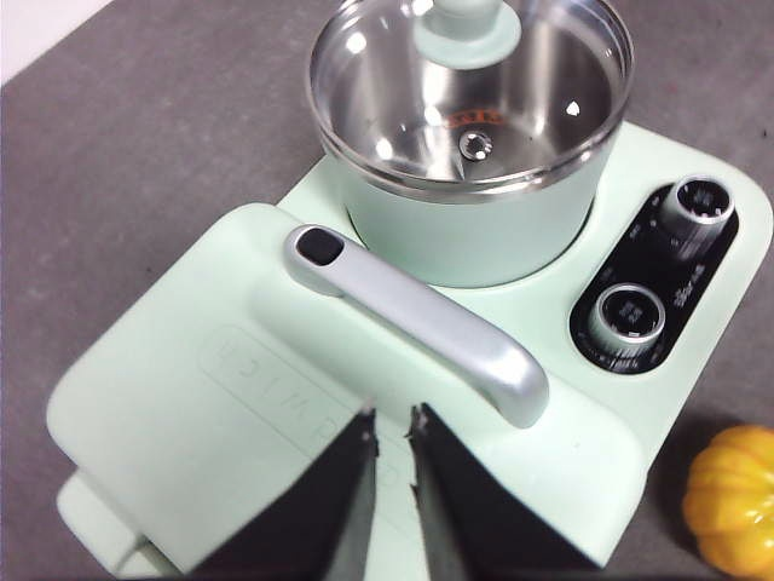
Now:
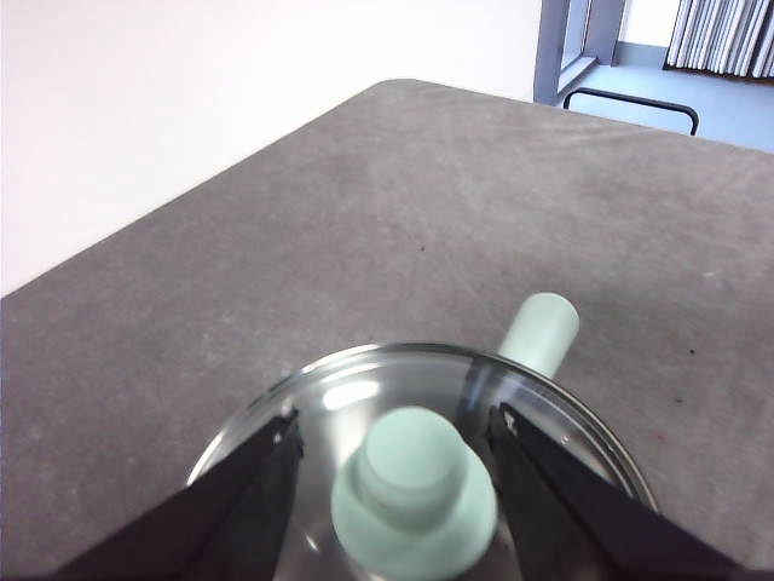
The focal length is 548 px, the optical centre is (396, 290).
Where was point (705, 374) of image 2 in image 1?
[725, 40]
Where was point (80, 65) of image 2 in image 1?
out of view
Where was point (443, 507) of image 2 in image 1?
[485, 16]
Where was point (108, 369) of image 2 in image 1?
[211, 54]
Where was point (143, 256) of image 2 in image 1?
out of view
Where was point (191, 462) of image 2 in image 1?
[291, 117]
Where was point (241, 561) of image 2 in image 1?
on the gripper
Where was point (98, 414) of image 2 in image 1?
[212, 86]
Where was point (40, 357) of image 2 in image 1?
[154, 48]
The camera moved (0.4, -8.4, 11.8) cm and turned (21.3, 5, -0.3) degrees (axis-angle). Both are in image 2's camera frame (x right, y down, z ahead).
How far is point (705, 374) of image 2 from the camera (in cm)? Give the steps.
Same point in image 1: (725, 40)
Lens distortion: small
With the camera's turn undone = (725, 40) rotated by (-21.3, -5, 0.3) degrees = (639, 266)
Parallax in y = 266 − 374 = -108 px
Pixels from centre = 266 − 290 = -24 px
Depth = (focal length × move down − pixels from centre × move ahead) / parallax = (548 × (-8.4) − (-24) × 11.8) / (-108) = (-4603.2 − (-283.2)) / (-108) = -4320 / (-108) = 40.0 cm
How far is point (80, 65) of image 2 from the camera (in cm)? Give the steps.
Same point in image 1: out of view, so can't triangulate
Depth ≈ 49.0 cm
